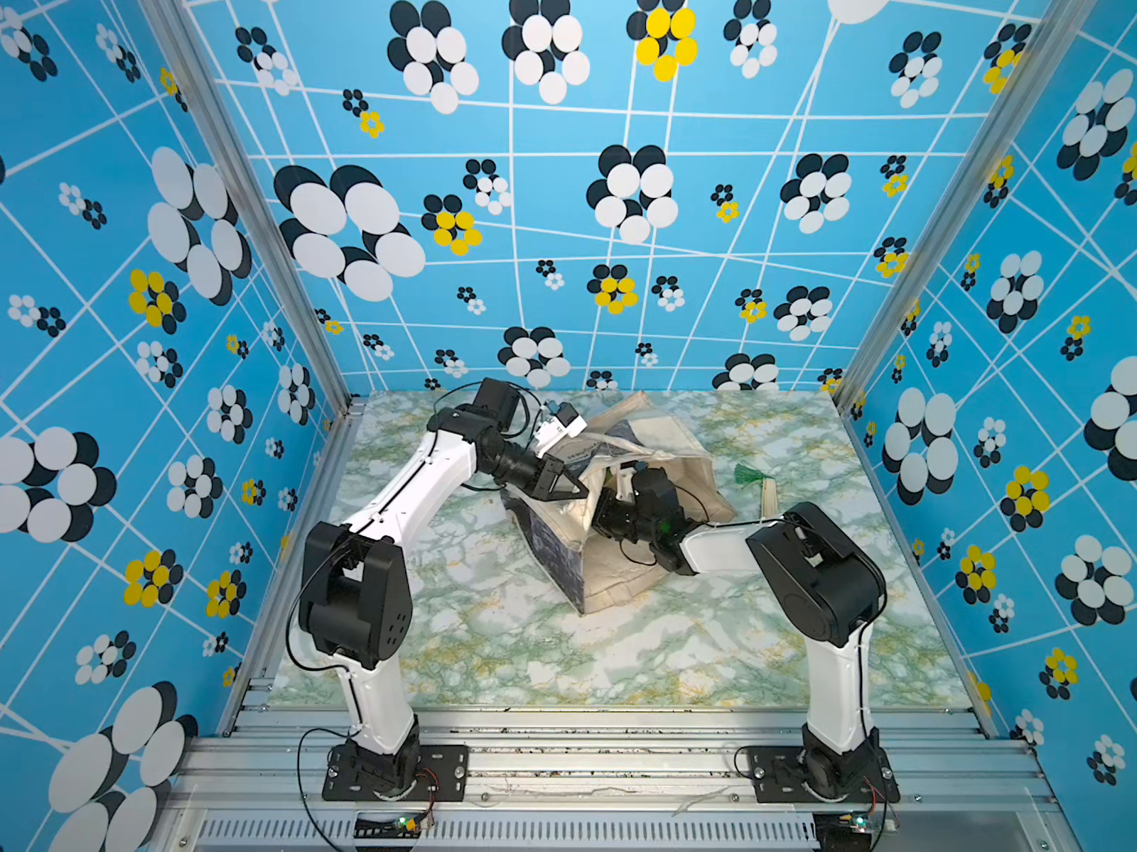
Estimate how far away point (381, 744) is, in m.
0.621
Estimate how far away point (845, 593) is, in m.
0.538
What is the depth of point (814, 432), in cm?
117.2
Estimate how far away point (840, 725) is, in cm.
61.6
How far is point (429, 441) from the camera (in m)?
0.616
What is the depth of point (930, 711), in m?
0.820
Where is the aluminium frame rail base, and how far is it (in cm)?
(539, 779), 76.3 cm
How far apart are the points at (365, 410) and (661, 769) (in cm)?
93.3
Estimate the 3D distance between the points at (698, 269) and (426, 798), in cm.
99.2
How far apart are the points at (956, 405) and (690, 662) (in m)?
0.647
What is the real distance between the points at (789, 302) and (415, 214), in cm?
74.8
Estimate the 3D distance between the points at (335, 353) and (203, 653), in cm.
63.6
